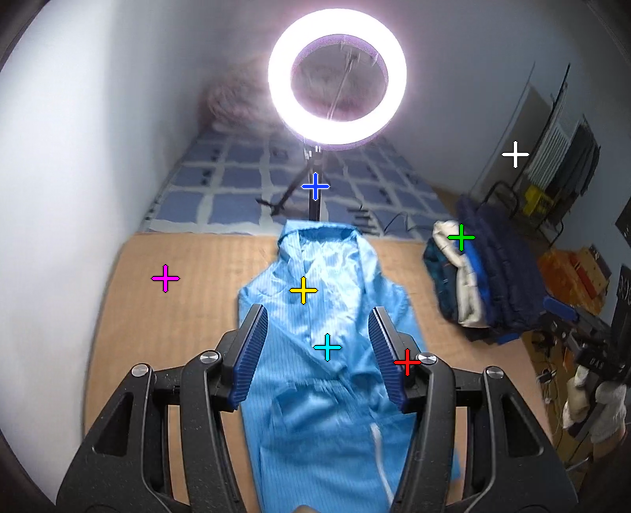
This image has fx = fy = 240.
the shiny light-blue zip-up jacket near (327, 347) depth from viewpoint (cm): 37.6
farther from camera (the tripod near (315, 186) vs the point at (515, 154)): point at (515, 154)
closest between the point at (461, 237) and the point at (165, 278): point at (165, 278)
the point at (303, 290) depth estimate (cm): 43.4
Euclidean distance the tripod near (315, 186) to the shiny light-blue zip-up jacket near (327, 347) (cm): 33.4
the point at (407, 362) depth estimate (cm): 7.4
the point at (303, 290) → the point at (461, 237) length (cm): 36.7
